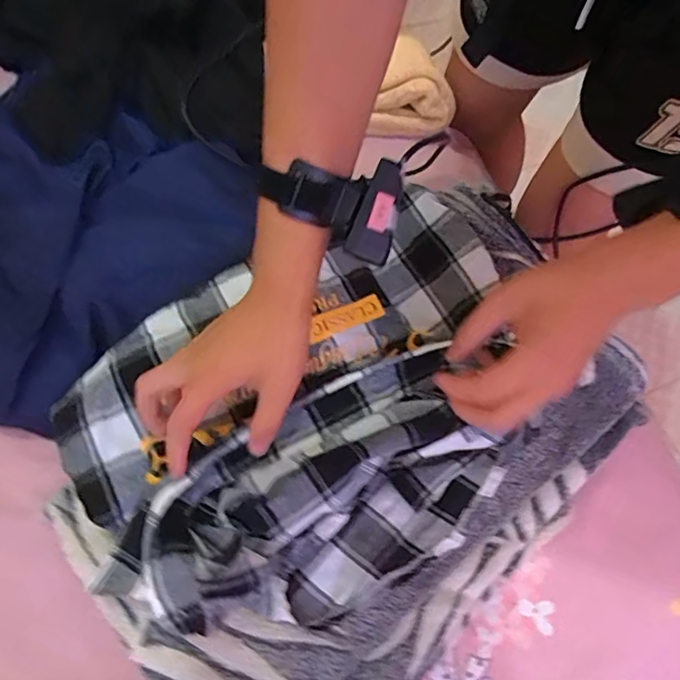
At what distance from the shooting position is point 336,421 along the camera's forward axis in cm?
44.5

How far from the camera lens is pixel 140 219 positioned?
1.859ft

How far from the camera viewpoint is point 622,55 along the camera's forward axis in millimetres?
475

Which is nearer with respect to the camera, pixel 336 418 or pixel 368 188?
pixel 368 188

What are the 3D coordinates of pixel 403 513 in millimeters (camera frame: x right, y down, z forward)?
(54, 147, 449)

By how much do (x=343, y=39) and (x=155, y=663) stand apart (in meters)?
0.454

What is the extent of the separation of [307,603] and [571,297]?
30.1cm

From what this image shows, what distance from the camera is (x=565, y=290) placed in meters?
0.344

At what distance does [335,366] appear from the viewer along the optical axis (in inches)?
18.88

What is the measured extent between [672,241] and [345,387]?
0.851 feet

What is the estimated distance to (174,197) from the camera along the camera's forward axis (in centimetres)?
57.4

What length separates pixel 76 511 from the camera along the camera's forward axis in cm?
45.8

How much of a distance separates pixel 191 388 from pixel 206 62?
452mm

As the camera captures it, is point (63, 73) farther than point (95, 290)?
Yes

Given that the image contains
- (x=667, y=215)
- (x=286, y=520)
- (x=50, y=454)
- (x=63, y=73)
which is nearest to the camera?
(x=667, y=215)

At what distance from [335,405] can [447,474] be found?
0.111 meters

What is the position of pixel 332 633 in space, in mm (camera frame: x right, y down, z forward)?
(-5, 225, 407)

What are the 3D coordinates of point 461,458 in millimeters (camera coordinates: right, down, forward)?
(103, 100, 447)

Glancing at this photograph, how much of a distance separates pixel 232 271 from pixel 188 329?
0.228 ft

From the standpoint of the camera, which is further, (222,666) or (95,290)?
(95,290)

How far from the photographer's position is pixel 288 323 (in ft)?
1.236

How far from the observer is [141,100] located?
620 millimetres

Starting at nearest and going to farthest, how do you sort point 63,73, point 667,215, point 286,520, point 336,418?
point 667,215
point 286,520
point 336,418
point 63,73
